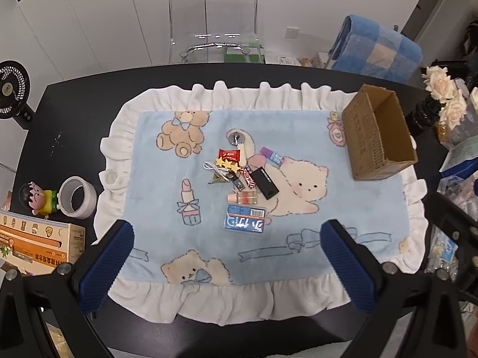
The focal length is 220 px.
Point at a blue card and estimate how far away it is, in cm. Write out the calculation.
Location: (245, 223)
Endpoints: (226, 215), (264, 221)
Size in pixels = √((264 − 226)² + (221 − 215)²) = 38 px
Physical size ≈ 7.6 cm
Depth = focal length × physical size ÷ size in pixels = 220 × 7.6 ÷ 38 = 44.0 cm
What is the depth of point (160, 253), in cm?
40.5
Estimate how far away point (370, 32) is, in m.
0.64
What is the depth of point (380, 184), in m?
0.47
